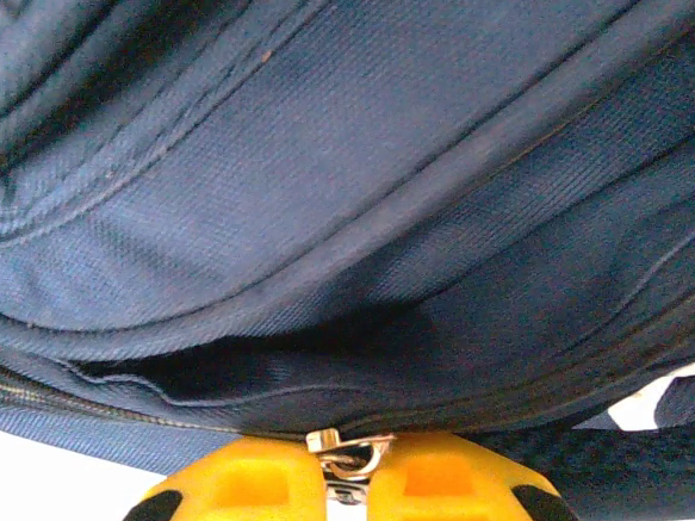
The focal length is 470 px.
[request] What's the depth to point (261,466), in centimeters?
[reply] 7.1cm, roughly.
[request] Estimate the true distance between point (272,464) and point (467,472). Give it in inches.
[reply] Roughly 1.2in in a straight line.
